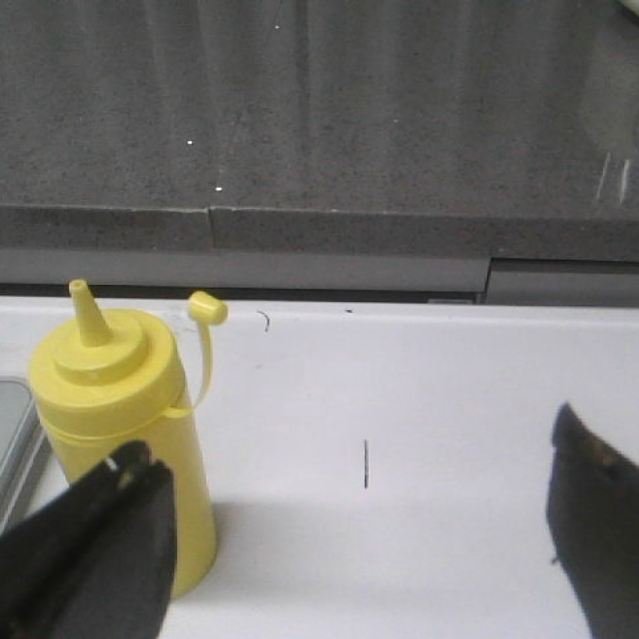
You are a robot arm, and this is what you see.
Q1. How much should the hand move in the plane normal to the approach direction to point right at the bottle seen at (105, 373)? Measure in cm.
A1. left: 9.8, then down: 4.7

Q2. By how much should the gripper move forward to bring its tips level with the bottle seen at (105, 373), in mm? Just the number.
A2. 136

